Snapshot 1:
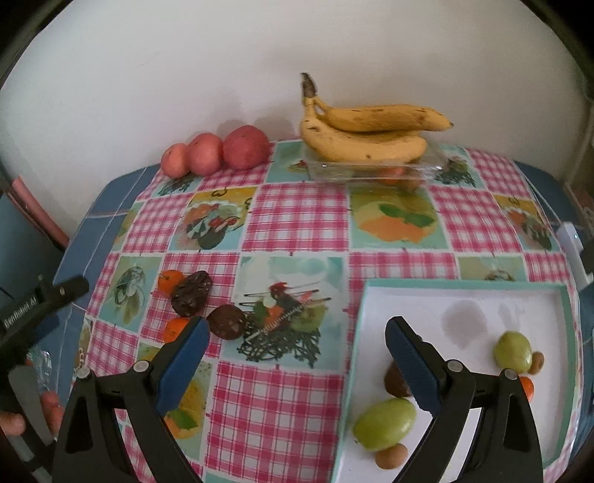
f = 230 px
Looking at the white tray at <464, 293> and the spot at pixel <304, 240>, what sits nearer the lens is the white tray at <464, 293>.
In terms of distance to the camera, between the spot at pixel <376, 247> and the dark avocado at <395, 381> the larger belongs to the spot at pixel <376, 247>.
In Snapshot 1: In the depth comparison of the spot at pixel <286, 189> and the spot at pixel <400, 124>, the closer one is the spot at pixel <400, 124>.
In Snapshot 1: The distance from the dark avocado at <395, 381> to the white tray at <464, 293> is 117mm.
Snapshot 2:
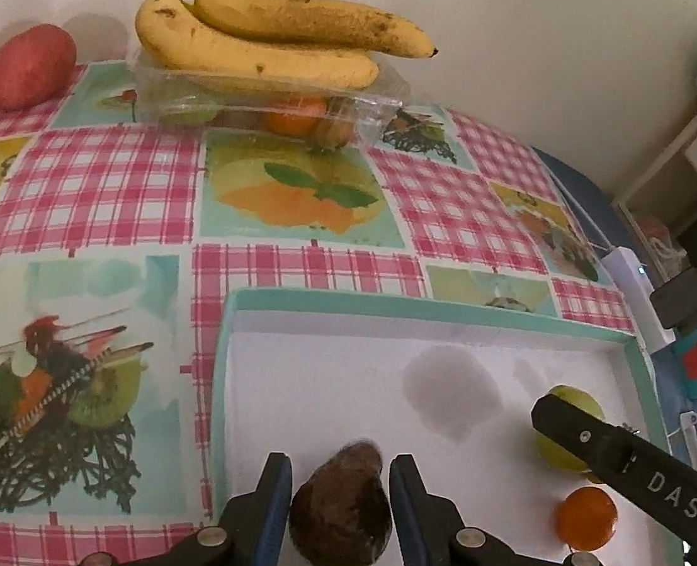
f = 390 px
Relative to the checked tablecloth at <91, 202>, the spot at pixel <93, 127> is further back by 42mm.
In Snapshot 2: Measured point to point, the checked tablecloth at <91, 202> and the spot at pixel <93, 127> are 90mm apart.
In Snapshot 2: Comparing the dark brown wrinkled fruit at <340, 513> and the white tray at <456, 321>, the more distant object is the white tray.
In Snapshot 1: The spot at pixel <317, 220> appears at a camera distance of 268mm.
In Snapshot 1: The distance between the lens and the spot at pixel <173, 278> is 235mm.
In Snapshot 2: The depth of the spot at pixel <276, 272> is 185mm.
